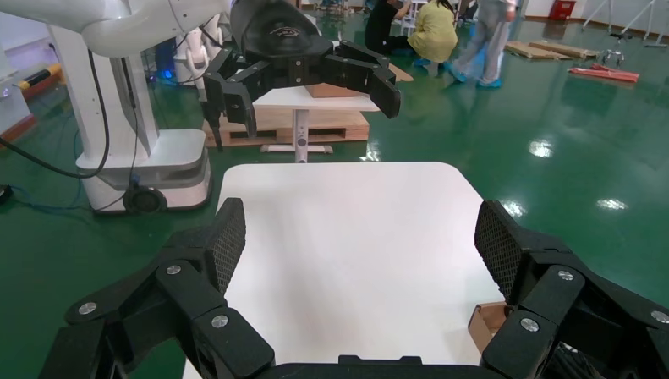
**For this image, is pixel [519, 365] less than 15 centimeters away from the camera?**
Yes.

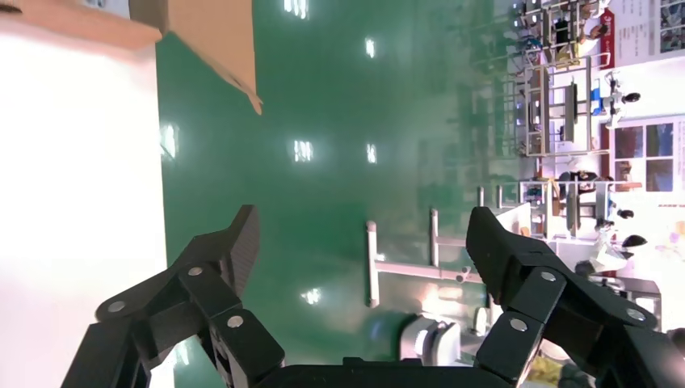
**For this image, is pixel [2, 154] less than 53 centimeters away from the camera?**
Yes.

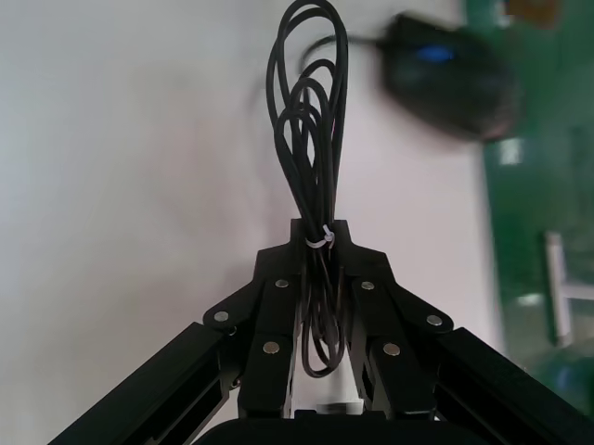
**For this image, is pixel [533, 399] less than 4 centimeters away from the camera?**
No.

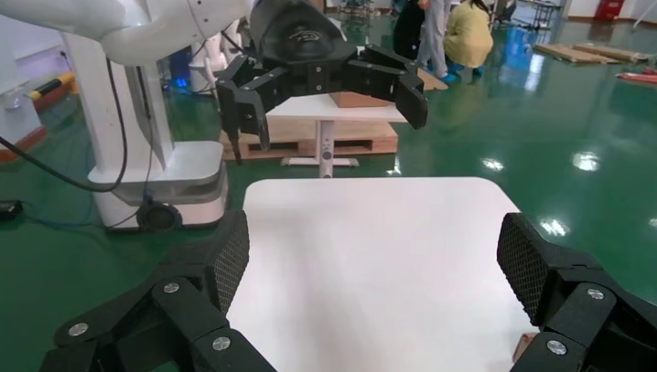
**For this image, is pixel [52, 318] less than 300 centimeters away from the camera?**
Yes.

